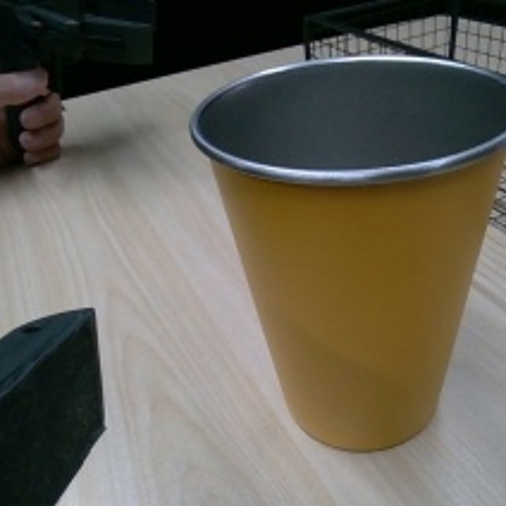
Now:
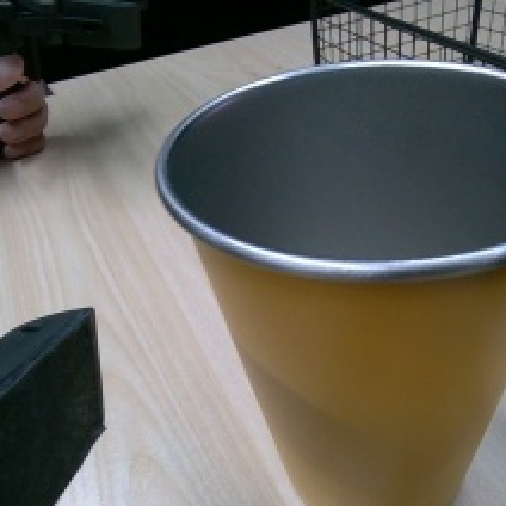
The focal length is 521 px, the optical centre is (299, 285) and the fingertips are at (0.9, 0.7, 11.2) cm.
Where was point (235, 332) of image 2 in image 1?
[247, 254]
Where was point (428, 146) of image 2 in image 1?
[402, 123]
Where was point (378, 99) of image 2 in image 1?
[360, 85]
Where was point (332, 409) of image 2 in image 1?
[325, 320]
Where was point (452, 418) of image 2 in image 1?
[421, 322]
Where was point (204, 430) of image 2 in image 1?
[213, 377]
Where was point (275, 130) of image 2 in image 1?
[279, 108]
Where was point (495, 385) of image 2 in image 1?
[458, 285]
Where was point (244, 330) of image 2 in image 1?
[255, 248]
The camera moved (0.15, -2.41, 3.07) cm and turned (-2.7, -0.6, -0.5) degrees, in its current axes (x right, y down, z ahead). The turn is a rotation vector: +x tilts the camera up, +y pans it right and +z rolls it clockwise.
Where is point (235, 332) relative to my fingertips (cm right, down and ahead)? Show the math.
Match in image 1: (247, 254)
Lens distortion: small
Corrected for the turn = (247, 254) rotated by (2.7, 0.6, 0.5) degrees = (253, 229)
Shift in y = 229 - 332 = -103 px
Pixels from centre = 229 - 285 = -56 px
Depth = (focal length · move down - pixels from centre · move ahead) / shift = (521 · (-2.41) - (-56) · 3.07) / (-103) = (-1255.61 - (-171.92)) / (-103) = -1083.69 / (-103) = 10.5 cm
Right of the camera = (x - centre x) · depth / focal length = (235 - 299) · 10.5 / 521 = -1.3 cm
Down from the camera = (y - centre y) · depth / focal length = (332 - 285) · 10.5 / 521 = 0.9 cm
From the fingertips = (right, down, depth) - fingertips = (-1.3, 0.9, 10.5) - (0.9, 0.7, 11.2) = (-2.2, 0.2, -0.7) cm
Between the fingers? maybe
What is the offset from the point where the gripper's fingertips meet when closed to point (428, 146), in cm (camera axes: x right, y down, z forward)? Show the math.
Match in image 1: (402, 123)
Lens distortion: small
Corrected for the turn = (402, 123) rotated by (2.7, 0.6, 0.5) degrees = (411, 96)
Shift in y = 96 - 146 = -50 px
Pixels from centre = 96 - 285 = -189 px
Depth = (focal length · move down - pixels from centre · move ahead) / shift = (521 · (-2.41) - (-189) · 3.07) / (-50) = (-1255.61 - (-580.23)) / (-50) = -675.38 / (-50) = 13.5 cm
Right of the camera = (x - centre x) · depth / focal length = (428 - 299) · 13.5 / 521 = 3.3 cm
Down from the camera = (y - centre y) · depth / focal length = (146 - 285) · 13.5 / 521 = -3.6 cm
From the fingertips = (right, down, depth) - fingertips = (3.3, -3.6, 13.5) - (0.9, 0.7, 11.2) = (2.4, -4.3, 2.3) cm
Between the fingers? no
